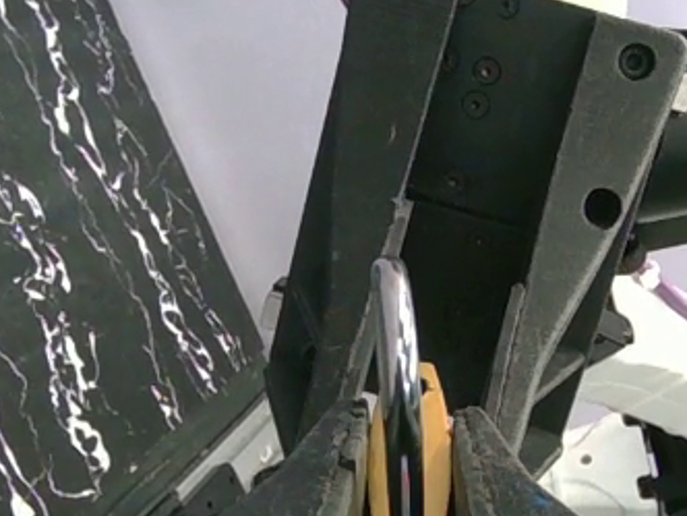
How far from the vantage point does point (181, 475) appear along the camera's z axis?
67.6 centimetres

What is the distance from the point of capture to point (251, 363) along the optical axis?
825mm

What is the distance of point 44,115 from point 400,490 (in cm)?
62.1

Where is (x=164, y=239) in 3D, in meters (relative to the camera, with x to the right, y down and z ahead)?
(-0.147, -0.014, 0.765)

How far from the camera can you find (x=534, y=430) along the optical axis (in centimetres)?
21.0

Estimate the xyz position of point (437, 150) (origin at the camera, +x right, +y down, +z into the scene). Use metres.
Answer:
(0.020, -0.022, 0.186)

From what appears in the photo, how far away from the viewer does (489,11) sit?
19.0cm

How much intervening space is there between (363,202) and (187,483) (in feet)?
1.774

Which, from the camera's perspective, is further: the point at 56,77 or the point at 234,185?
the point at 234,185

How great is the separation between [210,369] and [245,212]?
0.550 feet

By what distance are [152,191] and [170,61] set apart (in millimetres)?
139

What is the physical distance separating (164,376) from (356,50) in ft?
1.783

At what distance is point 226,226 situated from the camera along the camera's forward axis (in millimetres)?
855

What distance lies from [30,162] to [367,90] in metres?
0.509

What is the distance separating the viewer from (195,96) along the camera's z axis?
84.2cm

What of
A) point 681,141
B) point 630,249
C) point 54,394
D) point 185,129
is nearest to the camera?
point 681,141

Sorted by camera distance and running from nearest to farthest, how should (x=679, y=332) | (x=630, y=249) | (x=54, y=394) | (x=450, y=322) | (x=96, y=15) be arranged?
(x=450, y=322)
(x=630, y=249)
(x=679, y=332)
(x=54, y=394)
(x=96, y=15)

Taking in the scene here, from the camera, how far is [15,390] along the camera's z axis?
0.563 metres

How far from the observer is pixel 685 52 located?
0.619ft

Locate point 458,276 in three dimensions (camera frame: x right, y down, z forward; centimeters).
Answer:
(2.3, 0.4, 17.7)

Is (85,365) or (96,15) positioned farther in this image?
(96,15)

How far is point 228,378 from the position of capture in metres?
0.781

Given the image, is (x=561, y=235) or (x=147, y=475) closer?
(x=561, y=235)
